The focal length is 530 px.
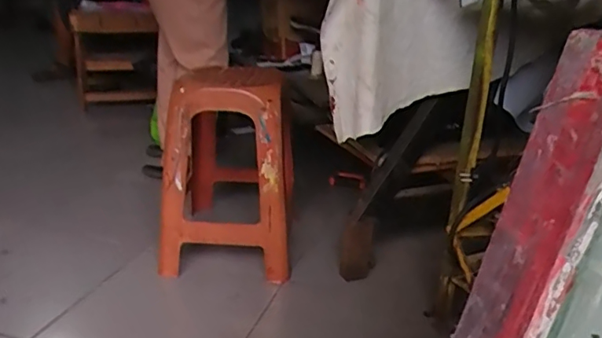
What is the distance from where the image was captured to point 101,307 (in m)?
1.21

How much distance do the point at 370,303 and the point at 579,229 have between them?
1.10m

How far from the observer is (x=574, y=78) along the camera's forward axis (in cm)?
26.5

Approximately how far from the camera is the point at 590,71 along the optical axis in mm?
258

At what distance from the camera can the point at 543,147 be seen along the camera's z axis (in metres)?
0.27

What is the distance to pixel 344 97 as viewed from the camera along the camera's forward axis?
3.612ft

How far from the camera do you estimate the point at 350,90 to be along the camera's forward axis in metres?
1.09

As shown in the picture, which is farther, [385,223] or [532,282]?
[385,223]

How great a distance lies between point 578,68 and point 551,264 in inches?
3.88

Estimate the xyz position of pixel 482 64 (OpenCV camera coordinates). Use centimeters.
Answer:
(32.4, -18.8, 94.7)

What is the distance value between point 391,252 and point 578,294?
112.4 centimetres

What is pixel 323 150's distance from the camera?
1.75 m

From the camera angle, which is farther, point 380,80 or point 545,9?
point 545,9

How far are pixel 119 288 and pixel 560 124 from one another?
1177mm

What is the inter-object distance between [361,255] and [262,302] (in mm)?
266

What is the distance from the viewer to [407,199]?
1.31 meters

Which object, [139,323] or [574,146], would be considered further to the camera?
[139,323]

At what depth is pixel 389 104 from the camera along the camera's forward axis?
1106mm

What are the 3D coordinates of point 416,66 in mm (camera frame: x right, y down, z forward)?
(245, -217, 1117)

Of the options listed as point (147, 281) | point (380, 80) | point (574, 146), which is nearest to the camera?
point (574, 146)

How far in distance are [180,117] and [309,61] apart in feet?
3.26

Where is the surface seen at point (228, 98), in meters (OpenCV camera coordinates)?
(-0.159, -0.154, 1.155)

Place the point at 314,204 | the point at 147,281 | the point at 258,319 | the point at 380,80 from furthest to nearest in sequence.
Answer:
the point at 314,204 > the point at 147,281 > the point at 258,319 > the point at 380,80
